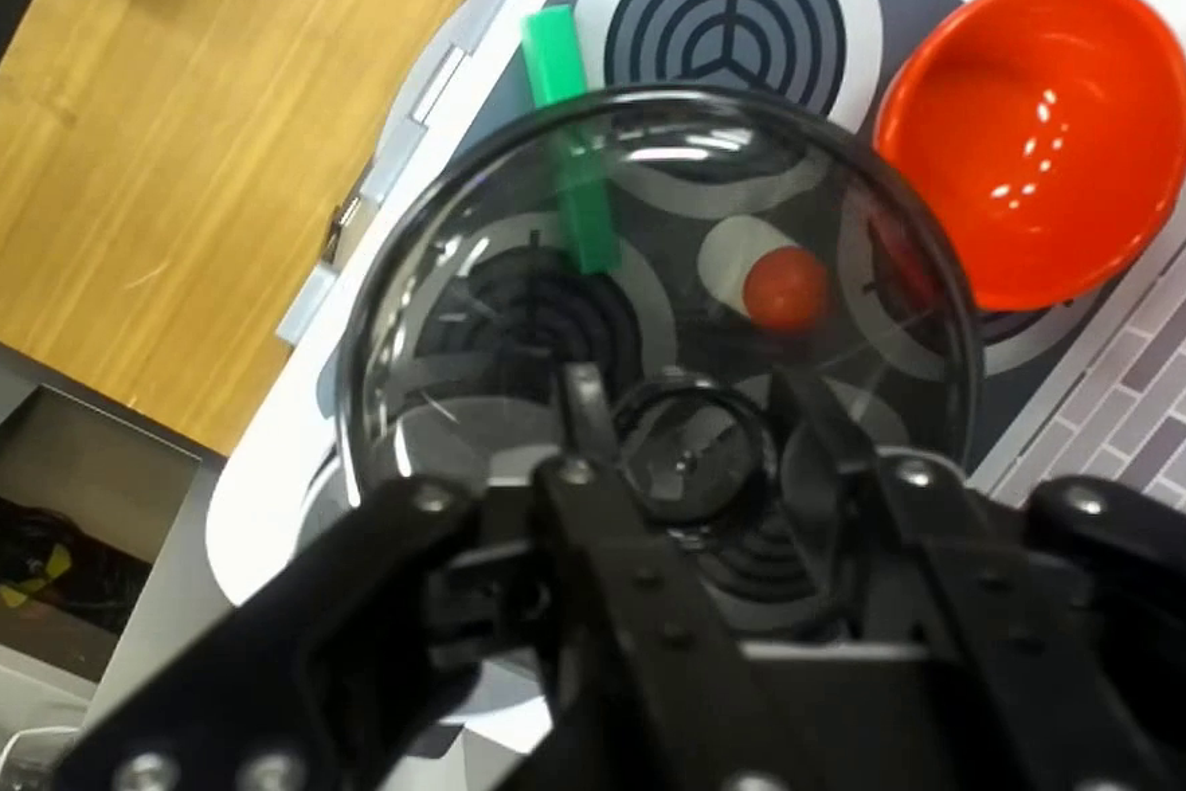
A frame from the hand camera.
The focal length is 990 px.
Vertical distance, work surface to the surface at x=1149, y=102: 5.4 cm
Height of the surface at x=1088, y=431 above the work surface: 1.7 cm
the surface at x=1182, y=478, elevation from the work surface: 6.1 cm
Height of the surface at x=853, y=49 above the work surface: 0.0 cm
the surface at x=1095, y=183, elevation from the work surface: 4.8 cm
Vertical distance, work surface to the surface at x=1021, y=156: 3.1 cm
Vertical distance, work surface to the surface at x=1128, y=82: 5.0 cm
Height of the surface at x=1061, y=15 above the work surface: 4.6 cm
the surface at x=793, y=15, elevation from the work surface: 0.0 cm
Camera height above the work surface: 35.4 cm
